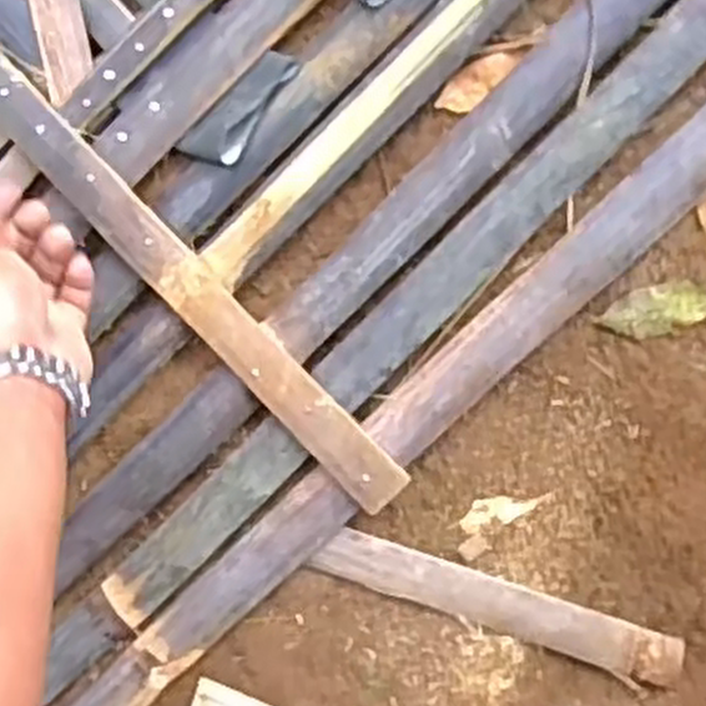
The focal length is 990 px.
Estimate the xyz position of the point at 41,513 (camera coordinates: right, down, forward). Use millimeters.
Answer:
(-121, 62, 386)

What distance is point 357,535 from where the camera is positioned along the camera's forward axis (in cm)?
57.6

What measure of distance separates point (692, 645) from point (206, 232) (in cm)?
35.3

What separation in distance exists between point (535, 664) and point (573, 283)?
21.2cm

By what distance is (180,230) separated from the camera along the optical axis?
551 mm

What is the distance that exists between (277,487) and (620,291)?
0.218m

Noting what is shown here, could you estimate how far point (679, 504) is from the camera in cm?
56.0

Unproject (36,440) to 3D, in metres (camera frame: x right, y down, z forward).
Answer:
(-0.131, 0.036, 0.408)

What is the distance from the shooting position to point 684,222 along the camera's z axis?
548mm

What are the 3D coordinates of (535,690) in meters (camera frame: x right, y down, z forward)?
(0.100, 0.185, 0.579)

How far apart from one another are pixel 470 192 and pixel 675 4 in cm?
14.5

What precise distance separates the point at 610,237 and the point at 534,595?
0.200 meters

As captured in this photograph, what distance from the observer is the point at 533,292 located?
0.540m

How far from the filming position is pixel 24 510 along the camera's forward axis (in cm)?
37.7

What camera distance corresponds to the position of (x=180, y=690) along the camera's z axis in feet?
1.902

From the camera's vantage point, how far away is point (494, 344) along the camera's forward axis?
546 mm

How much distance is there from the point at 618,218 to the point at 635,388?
9.5 cm

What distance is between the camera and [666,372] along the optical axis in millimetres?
558
